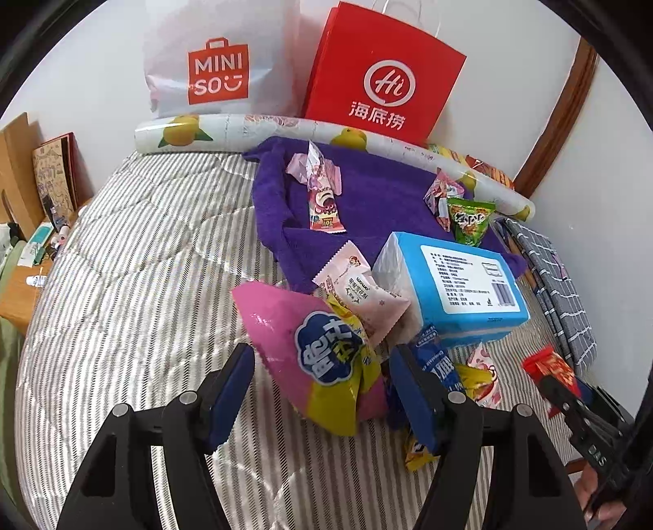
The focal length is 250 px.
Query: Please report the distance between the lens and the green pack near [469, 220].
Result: ~29.0cm.
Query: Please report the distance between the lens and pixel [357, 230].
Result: ~26.9cm.
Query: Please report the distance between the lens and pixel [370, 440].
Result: ~14.8cm.
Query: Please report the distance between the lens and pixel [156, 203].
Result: ~23.1cm.
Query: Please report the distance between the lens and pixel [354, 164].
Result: ~34.0cm.
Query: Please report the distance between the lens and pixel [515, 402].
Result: ~19.0cm.
